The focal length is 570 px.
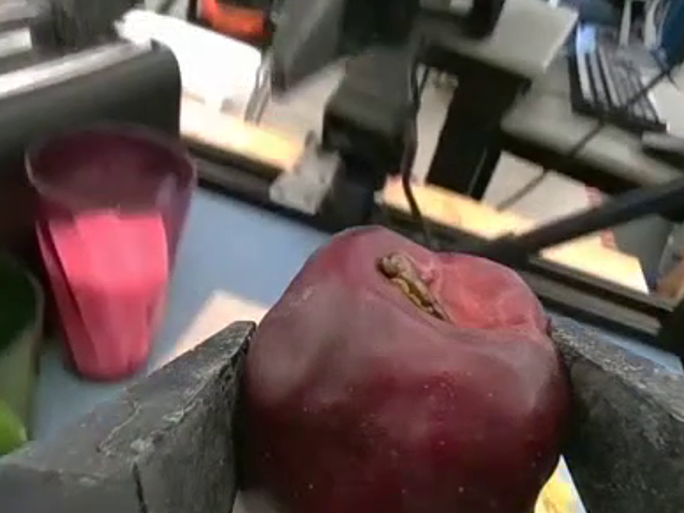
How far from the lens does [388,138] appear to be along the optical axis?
0.525 m

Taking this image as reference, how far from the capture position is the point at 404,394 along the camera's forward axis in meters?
0.078

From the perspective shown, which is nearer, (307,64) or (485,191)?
(307,64)

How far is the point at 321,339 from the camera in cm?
8.3

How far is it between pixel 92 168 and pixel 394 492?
0.324 meters

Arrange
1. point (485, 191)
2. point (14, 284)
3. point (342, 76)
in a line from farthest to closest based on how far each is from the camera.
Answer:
point (485, 191), point (342, 76), point (14, 284)

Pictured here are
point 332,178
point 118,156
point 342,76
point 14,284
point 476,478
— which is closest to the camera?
point 476,478

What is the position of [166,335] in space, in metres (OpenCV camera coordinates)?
(-0.132, 0.060, 0.432)

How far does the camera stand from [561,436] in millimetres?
85

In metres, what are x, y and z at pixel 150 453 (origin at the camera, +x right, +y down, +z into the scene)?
(-0.021, 0.022, 0.063)

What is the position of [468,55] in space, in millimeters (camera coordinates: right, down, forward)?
(170, -271, 766)

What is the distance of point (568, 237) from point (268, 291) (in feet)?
0.921

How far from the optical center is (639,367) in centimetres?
8.2

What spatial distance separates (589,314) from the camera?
0.559m

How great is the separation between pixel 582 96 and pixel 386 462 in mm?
926

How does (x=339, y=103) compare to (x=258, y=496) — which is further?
(x=339, y=103)

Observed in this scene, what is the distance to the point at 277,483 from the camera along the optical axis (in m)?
0.086

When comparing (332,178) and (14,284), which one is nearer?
(14,284)

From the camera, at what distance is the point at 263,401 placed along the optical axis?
0.086 meters

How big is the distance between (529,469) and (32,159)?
30.6 centimetres

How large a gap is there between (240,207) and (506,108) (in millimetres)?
425

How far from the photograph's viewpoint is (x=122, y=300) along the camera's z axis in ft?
1.097

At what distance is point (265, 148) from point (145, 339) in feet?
1.141
